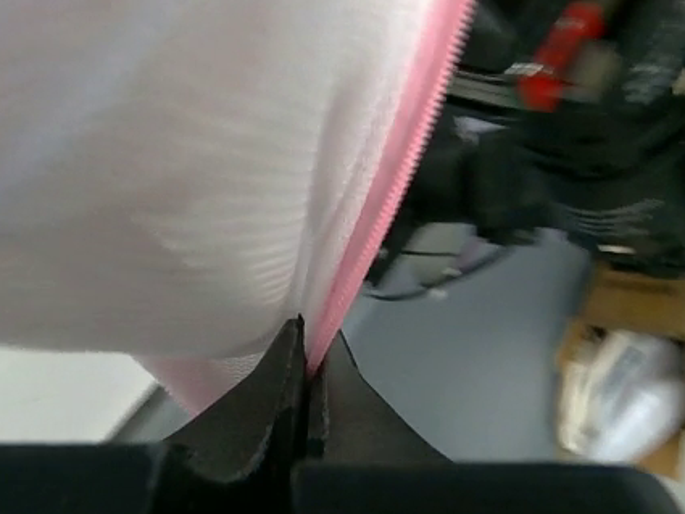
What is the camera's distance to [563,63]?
0.351 feet

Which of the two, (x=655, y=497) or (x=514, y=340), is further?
(x=514, y=340)

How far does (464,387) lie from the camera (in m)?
0.652

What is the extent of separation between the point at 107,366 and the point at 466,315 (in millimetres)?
393

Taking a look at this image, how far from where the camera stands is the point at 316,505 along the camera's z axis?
0.108 ft

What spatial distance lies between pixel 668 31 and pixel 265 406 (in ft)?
0.390

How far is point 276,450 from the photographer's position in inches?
2.99

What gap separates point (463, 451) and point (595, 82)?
599 millimetres

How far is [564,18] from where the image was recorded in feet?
0.348

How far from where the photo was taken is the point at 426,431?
601mm

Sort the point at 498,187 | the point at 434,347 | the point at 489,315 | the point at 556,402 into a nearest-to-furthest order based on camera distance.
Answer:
the point at 498,187 < the point at 434,347 < the point at 489,315 < the point at 556,402

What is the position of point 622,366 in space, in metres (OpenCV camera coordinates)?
(0.361, 0.141, 0.807)

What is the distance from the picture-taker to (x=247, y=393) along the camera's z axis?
98mm

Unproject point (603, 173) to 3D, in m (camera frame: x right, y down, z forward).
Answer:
(0.072, -0.023, 0.174)

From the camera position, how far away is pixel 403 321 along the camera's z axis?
0.563 m

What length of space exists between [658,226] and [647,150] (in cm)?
3.6

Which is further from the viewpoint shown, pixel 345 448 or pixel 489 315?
pixel 489 315

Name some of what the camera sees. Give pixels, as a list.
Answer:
- white mesh (102, 94)
